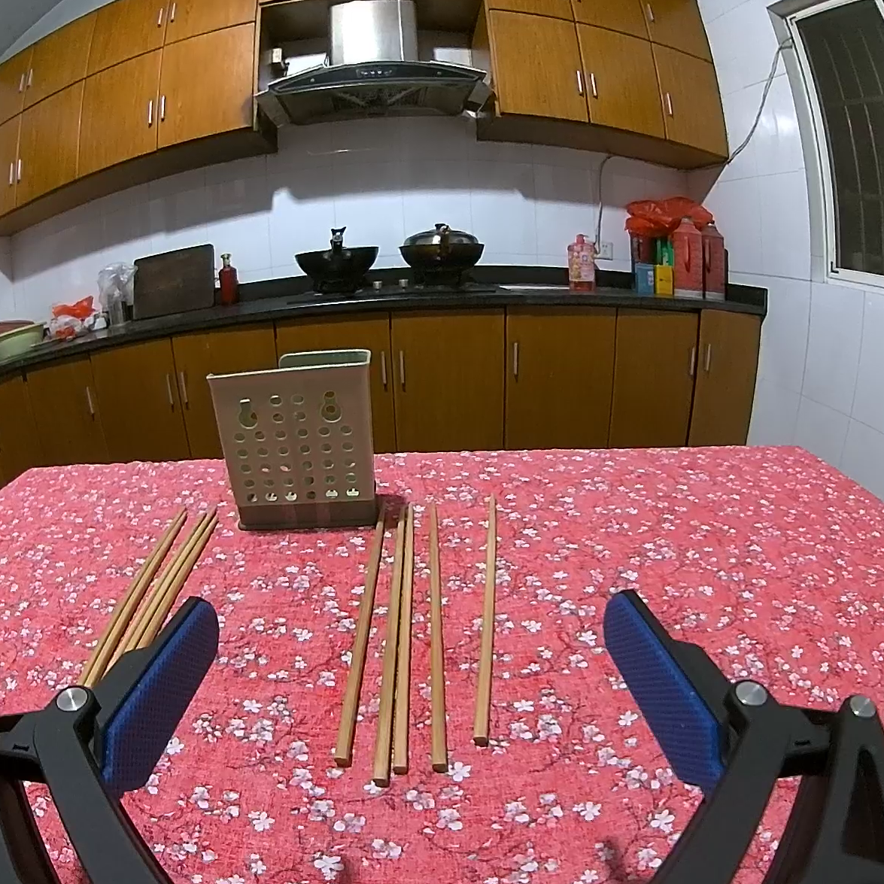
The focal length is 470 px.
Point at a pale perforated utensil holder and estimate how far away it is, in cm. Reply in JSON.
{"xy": [293, 426], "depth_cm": 36.9}
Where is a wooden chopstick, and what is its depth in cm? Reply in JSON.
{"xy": [344, 748], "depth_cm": 20.0}
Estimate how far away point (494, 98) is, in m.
1.352
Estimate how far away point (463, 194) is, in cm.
179.5
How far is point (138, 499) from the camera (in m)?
0.462
